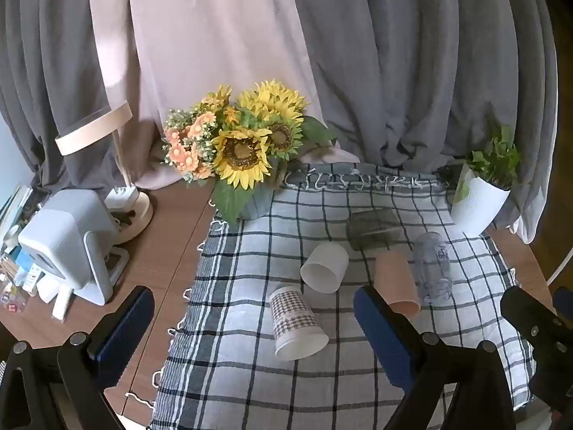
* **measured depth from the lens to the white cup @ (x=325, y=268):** 13.7 inches
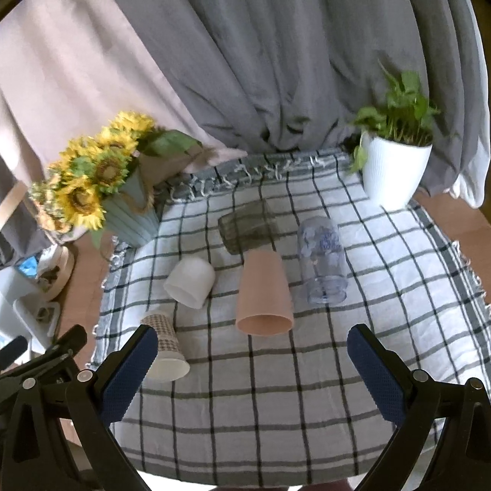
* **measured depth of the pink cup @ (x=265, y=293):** 11.1 inches
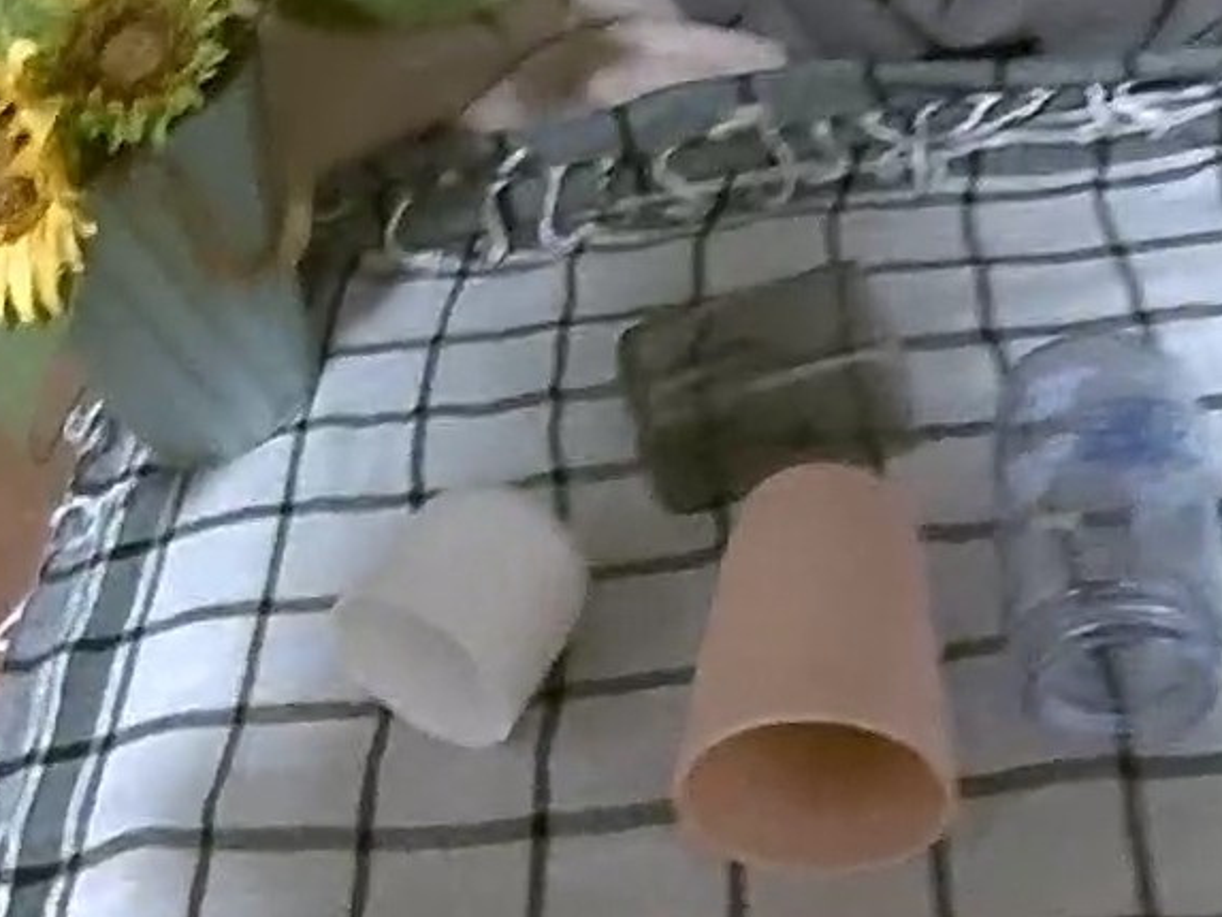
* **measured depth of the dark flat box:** 18.8 inches
